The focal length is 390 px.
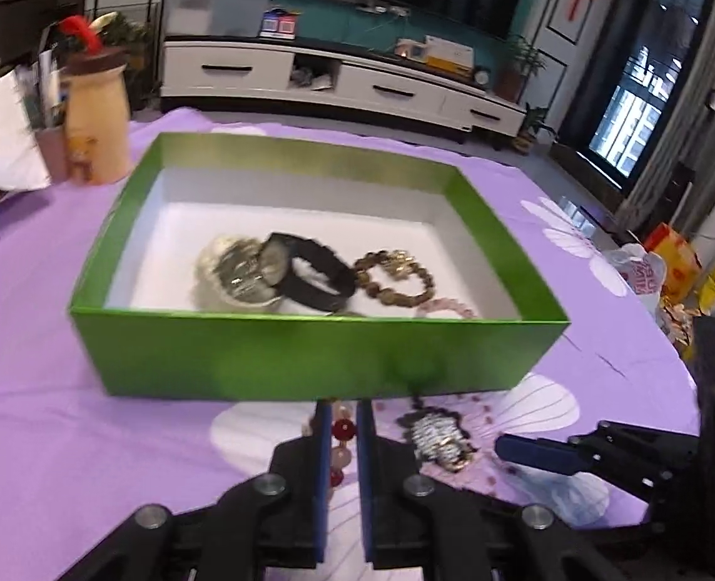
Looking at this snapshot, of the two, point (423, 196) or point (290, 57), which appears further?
point (290, 57)

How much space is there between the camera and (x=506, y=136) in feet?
7.44

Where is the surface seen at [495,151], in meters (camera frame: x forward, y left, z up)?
(2.281, -0.898, 0.910)

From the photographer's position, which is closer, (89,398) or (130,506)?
(130,506)

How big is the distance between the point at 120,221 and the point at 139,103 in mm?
1813

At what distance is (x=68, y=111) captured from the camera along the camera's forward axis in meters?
0.27

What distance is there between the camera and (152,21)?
4.443ft

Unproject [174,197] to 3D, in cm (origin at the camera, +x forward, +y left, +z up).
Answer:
(31.4, 16.5, 8.7)

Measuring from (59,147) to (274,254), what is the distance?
28.5 centimetres

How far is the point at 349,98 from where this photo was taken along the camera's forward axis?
69.55 inches

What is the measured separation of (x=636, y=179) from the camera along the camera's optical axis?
1974 millimetres

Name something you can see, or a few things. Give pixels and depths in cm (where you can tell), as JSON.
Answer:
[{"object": "watch", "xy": [239, 272], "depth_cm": 23.7}, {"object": "brown bead bracelet", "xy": [395, 276]}, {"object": "red-and-pink bead bracelet", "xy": [343, 429]}, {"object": "beige jar", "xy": [98, 116], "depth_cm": 27.7}, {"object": "green box", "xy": [317, 354], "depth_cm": 18.3}, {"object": "black band", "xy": [317, 272]}]

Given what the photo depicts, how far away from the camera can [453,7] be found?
5.620 feet

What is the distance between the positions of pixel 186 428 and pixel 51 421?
83 mm

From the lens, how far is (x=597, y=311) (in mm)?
381

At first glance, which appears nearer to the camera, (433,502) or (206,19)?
(433,502)

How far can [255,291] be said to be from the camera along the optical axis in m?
0.23

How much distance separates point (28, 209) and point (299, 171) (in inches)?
10.80
